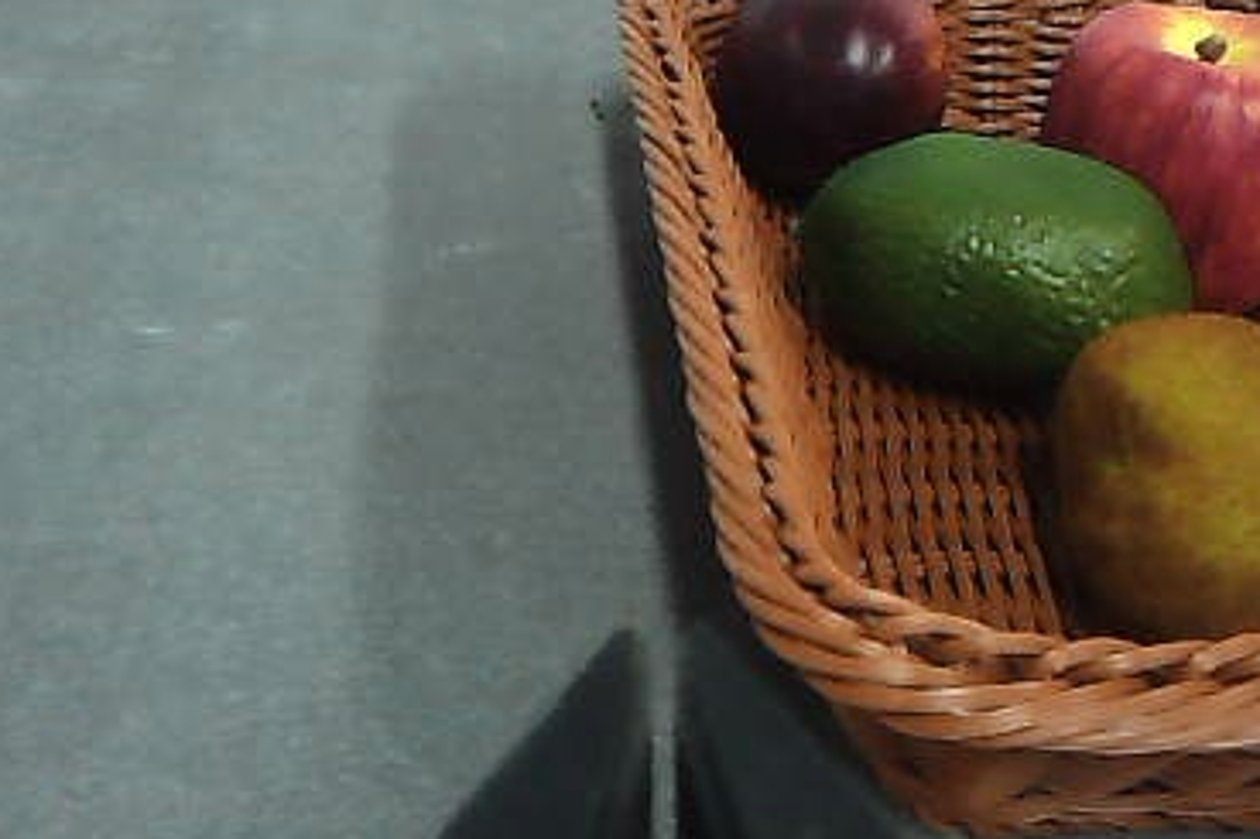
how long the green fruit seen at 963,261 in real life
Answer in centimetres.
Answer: 8.3 cm, roughly.
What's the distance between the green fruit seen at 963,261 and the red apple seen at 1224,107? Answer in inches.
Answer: Estimated: 2.9 in.
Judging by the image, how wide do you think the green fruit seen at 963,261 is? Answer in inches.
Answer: 2.2 in wide.
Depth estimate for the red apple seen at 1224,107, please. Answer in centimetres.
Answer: The red apple seen at 1224,107 sits about 34.8 cm away.
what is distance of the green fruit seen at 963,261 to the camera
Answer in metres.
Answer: The camera is 0.326 m from the green fruit seen at 963,261.
